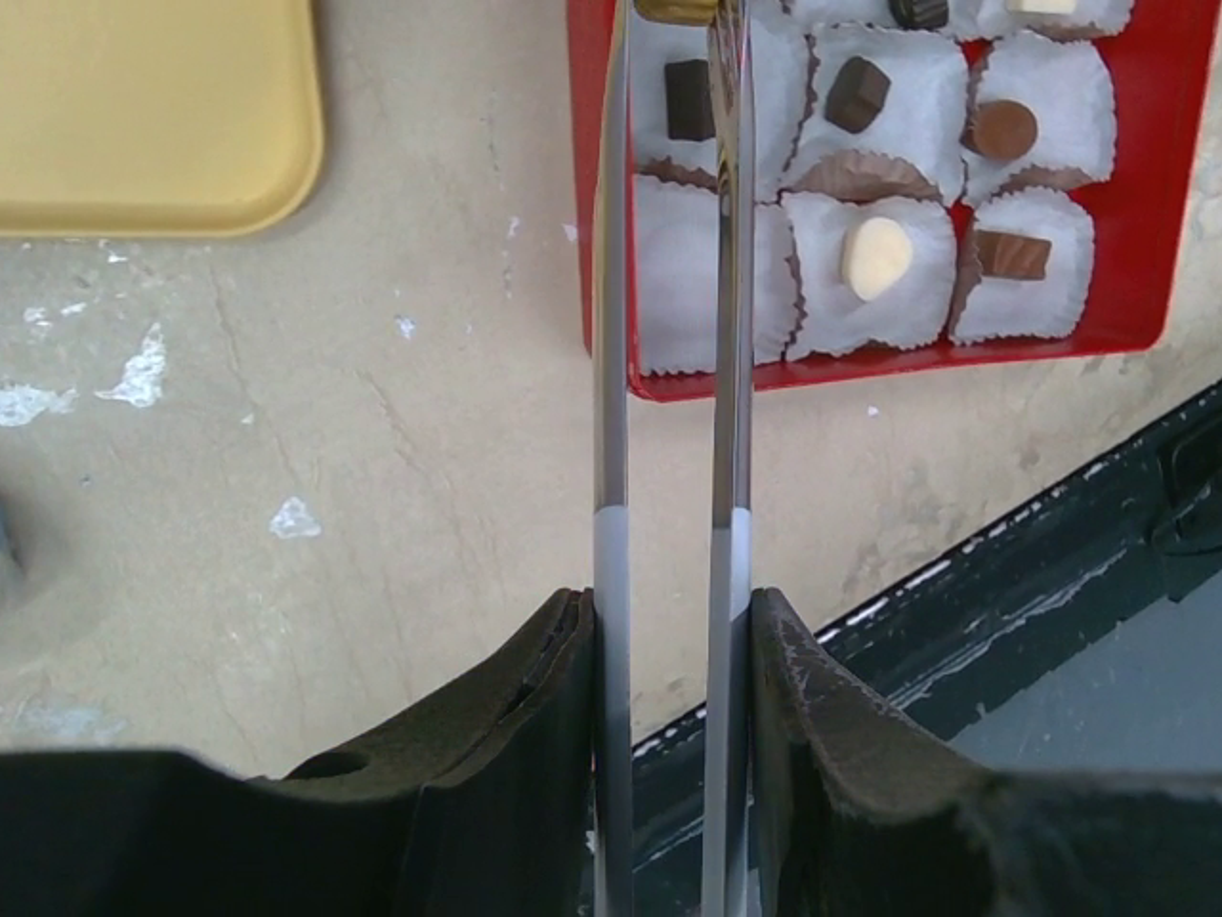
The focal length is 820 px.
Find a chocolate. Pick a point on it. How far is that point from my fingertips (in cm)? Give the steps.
Where the fingertips would meet: pixel (675, 605), depth ≈ 14.8 cm
Chocolate: pixel (860, 86), depth ≈ 31.8 cm
Ahead = object depth − fingertip depth = 31.8 − 14.8 = 17.0 cm
Right of the fingertips ≈ 6.3 cm
Down from the fingertips ≈ -17.2 cm
Total distance = √(ahead² + right² + down²) = √(17.0² + 6.3² + (-17.2)²) = 25.0 cm
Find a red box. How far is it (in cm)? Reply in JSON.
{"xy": [1159, 56], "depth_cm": 34.5}
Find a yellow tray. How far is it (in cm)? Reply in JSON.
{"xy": [107, 115], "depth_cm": 24.9}
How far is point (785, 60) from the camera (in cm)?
31.2
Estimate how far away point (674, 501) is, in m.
0.369
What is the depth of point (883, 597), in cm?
43.2
